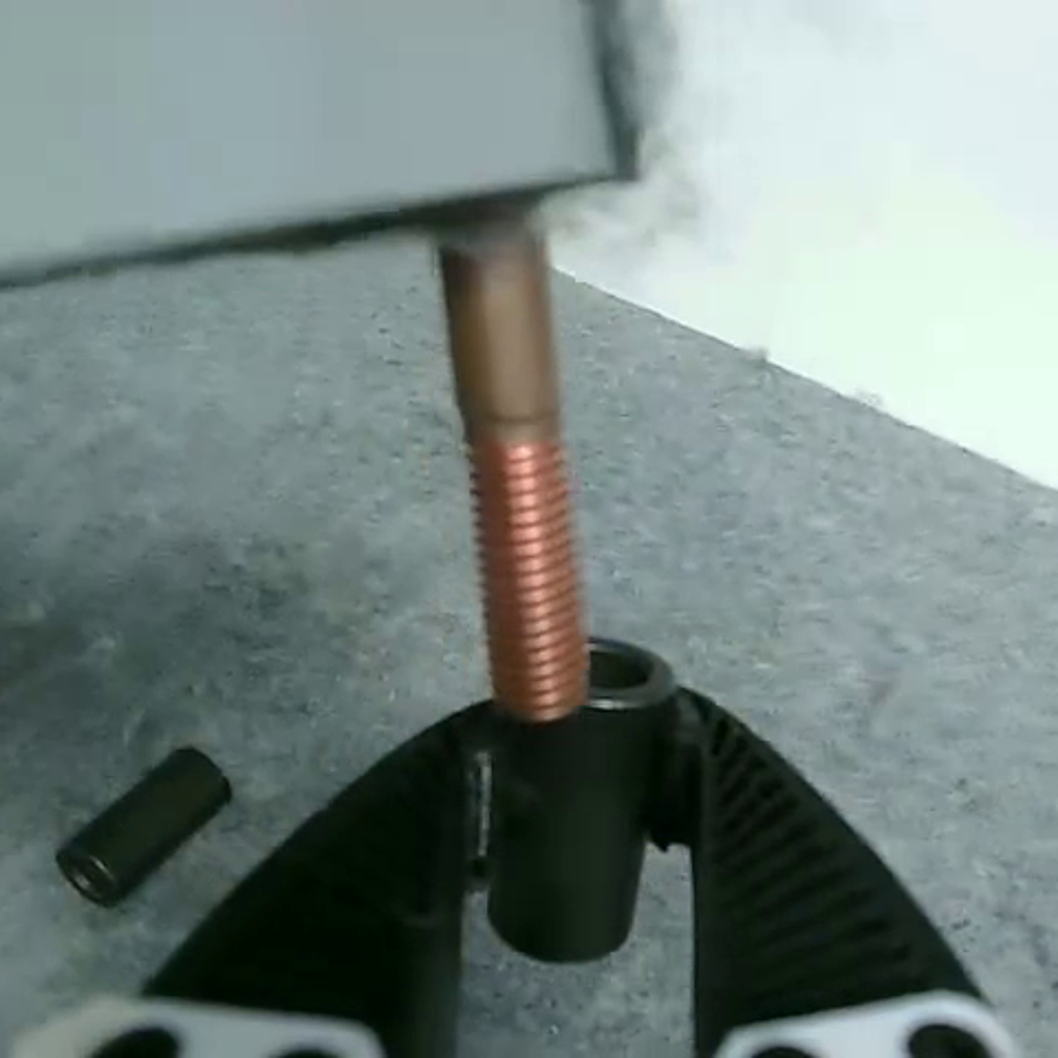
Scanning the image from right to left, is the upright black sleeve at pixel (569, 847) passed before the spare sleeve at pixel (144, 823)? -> yes
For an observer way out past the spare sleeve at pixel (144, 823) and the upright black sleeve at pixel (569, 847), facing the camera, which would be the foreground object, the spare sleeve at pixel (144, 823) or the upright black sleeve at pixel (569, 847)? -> the spare sleeve
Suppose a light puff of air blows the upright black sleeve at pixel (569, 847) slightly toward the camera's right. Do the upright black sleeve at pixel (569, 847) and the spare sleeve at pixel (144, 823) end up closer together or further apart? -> further apart
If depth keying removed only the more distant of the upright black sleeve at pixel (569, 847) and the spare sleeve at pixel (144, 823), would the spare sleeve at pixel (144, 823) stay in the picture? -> no
